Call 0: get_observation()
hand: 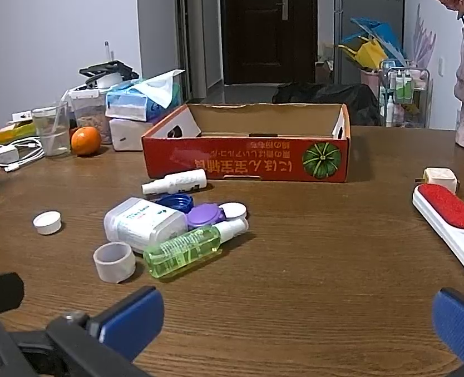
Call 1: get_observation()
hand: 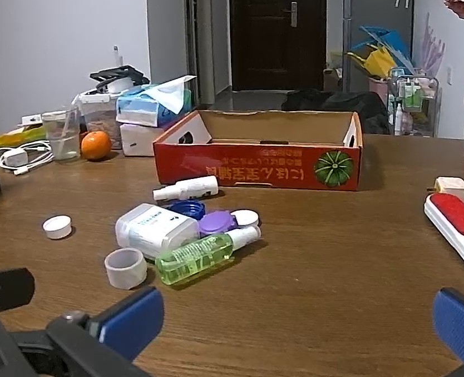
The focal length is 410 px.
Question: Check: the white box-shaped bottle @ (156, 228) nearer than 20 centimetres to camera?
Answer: No.

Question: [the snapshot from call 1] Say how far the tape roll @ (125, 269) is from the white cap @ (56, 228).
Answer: 18.0 centimetres.

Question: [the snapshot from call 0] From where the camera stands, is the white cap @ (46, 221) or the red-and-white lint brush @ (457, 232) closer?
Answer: The red-and-white lint brush.

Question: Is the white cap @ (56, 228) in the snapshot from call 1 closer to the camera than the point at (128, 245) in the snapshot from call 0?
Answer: No.

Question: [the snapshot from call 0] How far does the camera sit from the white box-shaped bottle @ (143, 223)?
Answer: 46.8 centimetres.

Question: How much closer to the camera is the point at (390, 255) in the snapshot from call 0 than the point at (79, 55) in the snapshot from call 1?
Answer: 266.0 centimetres.

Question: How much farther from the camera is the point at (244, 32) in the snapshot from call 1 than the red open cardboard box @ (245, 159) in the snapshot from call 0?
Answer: 423.9 centimetres.

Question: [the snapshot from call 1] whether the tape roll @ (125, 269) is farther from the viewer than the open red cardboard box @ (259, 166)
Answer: No.

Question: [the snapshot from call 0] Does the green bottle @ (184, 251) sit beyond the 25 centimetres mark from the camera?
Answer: Yes.

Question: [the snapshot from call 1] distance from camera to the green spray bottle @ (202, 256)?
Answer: 44.8 centimetres.

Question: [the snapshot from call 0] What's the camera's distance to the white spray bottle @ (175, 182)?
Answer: 62.2 centimetres.

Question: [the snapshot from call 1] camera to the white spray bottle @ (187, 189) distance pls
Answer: 62.1 centimetres.

